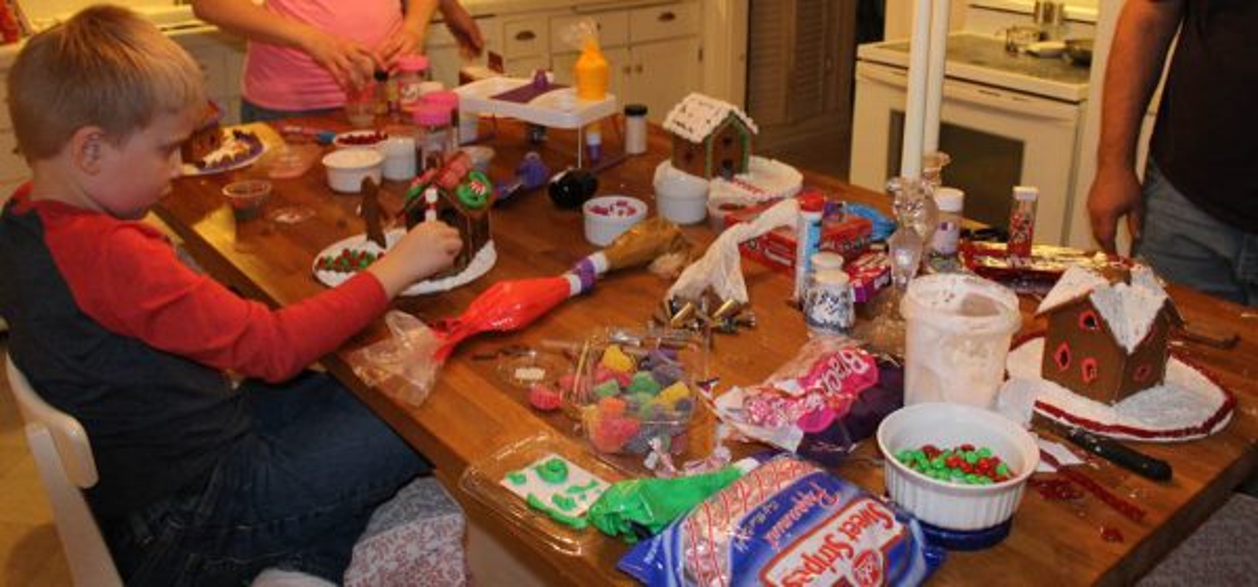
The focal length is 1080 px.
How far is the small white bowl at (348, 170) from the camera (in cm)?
204.5
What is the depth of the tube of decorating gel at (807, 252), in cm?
150.7
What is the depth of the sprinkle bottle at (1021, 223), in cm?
159.6
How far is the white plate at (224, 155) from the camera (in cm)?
220.5
